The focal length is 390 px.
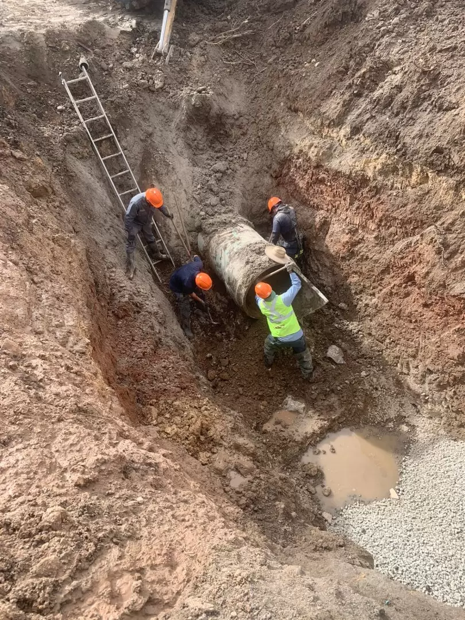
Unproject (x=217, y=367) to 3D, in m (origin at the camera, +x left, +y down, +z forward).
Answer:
(0.25, 0.94, 6.35)

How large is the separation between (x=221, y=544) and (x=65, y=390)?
1.83m

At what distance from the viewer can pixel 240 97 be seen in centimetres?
766

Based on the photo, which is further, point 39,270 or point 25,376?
point 39,270

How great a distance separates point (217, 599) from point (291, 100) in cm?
733

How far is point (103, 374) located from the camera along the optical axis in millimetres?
4262

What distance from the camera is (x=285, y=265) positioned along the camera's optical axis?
584cm

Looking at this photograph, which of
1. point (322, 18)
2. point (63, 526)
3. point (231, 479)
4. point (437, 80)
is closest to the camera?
point (63, 526)

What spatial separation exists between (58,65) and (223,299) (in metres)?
4.92

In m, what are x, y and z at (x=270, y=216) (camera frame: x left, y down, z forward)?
(-0.74, -1.84, 7.55)

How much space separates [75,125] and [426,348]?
21.5ft

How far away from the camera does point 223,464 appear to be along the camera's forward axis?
4363 mm

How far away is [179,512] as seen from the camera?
3.06 meters

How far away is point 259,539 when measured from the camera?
3533 millimetres

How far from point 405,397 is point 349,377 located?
82 cm

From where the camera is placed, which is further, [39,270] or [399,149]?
[399,149]

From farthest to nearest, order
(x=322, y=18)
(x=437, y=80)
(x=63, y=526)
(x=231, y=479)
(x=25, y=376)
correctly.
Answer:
(x=322, y=18) → (x=437, y=80) → (x=231, y=479) → (x=25, y=376) → (x=63, y=526)

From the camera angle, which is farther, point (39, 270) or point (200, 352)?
point (200, 352)

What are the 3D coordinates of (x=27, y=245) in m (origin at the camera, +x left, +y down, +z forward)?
(2.40, -0.76, 4.52)

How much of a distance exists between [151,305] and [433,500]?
4477mm

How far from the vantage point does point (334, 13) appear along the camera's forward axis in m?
6.60

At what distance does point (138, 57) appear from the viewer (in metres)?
7.35

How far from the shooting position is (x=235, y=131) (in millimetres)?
7637
